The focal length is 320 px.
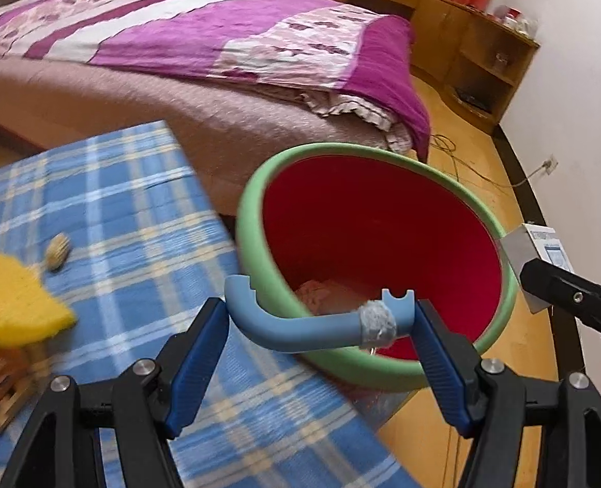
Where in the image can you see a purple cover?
(202, 29)

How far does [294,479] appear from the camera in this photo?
0.150 metres

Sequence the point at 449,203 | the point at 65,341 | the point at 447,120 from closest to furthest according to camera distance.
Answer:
the point at 65,341 → the point at 449,203 → the point at 447,120

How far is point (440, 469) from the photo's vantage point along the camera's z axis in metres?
0.603

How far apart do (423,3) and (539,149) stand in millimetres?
1660

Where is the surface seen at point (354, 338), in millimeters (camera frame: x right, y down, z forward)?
(19, 34, 108)

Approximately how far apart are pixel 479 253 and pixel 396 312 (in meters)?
0.232

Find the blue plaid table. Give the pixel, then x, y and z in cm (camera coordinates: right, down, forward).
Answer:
[118, 240], at (-15.0, 0.0, 23.1)

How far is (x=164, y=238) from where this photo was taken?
24.3 centimetres

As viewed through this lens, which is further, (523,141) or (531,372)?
(523,141)

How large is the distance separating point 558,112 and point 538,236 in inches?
67.25

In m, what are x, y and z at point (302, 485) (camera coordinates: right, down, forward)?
(-0.002, 0.143, 0.148)

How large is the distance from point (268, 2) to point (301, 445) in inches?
65.48

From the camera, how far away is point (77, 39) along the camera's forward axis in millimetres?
680

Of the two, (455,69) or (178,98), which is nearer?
(178,98)

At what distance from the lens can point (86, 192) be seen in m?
0.254

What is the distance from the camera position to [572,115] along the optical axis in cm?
102.7

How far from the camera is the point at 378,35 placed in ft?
2.998

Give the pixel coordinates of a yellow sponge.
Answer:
[10, 298]

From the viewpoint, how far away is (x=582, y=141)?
0.957 metres
